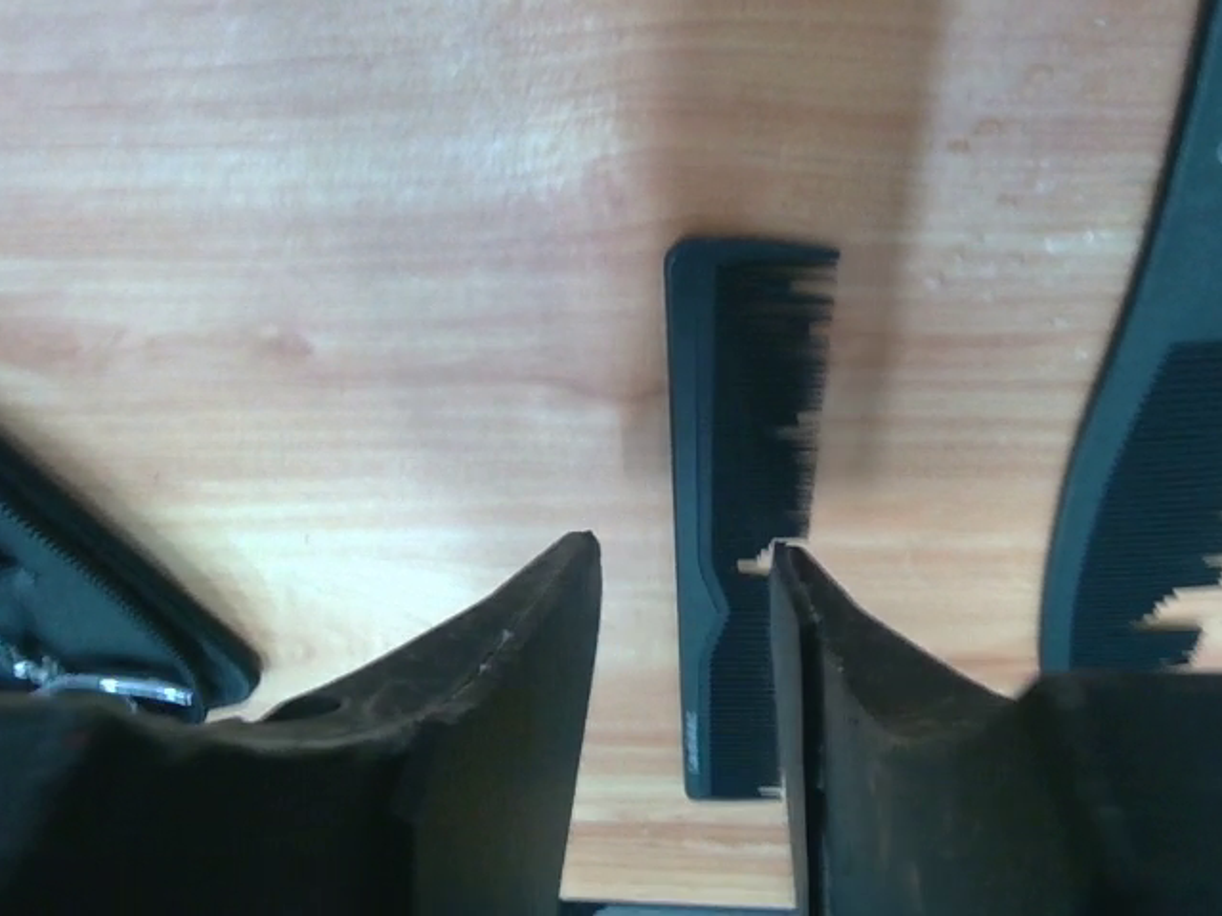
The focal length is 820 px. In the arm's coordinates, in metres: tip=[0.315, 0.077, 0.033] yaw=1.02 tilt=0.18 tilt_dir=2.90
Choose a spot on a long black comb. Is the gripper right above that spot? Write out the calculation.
Long black comb: at (1215, 339)
Where the gripper would land: (690, 485)
Offset right in the picture ≈ 0.086 m
Offset up in the picture ≈ 0.038 m
Picture right, in the arm's axes = (cos(yaw), sin(yaw)) = (cos(1.02), sin(1.02)) = (0.523, 0.852)
Picture up, in the arm's axes = (-sin(yaw), cos(yaw)) = (-0.852, 0.523)
Move = offset right · picture right + offset up · picture up = 0.086 · (0.523, 0.852) + 0.038 · (-0.852, 0.523) = (0.013, 0.093) m
New position = tip + move = (0.315, 0.077) + (0.013, 0.093) = (0.328, 0.170) m
Length of the move = √(0.013² + 0.093²) = 0.094 m
Lined up (within 0.02 m)? 0.094 ≥ 0.02, so no
